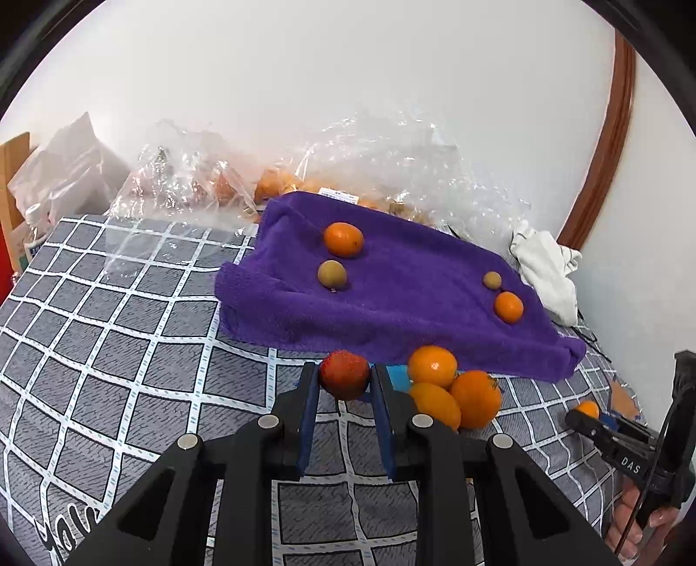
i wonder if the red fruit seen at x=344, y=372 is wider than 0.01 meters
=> yes
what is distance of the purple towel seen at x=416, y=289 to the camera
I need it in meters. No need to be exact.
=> The purple towel seen at x=416, y=289 sits about 0.27 meters away.
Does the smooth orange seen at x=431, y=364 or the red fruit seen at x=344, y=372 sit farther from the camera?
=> That's the smooth orange.
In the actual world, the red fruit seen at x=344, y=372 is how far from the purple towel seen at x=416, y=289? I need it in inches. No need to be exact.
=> I get 7 inches.
